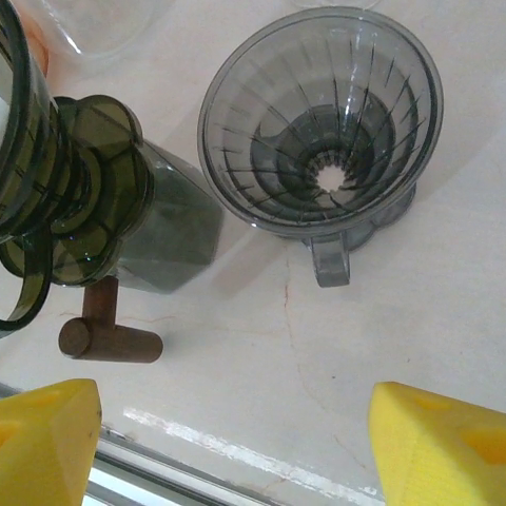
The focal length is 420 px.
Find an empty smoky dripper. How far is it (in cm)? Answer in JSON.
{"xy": [325, 127], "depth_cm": 23.3}
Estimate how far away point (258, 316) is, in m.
0.257
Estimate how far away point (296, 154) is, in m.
0.241
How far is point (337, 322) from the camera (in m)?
0.240
